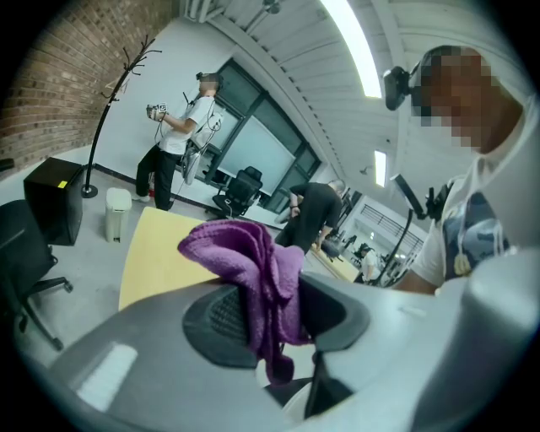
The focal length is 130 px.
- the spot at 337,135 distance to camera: 238.6 cm.
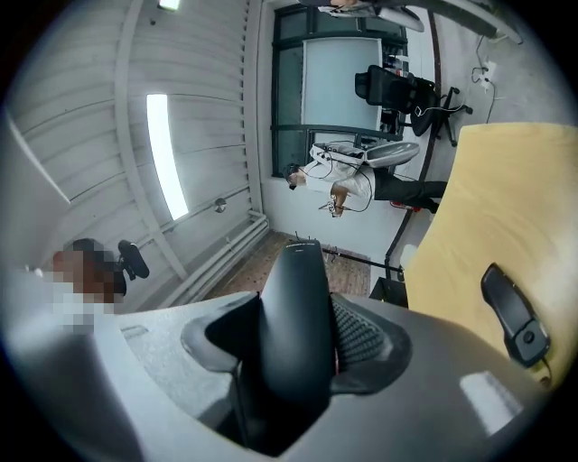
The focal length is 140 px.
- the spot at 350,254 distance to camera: 233.3 cm.
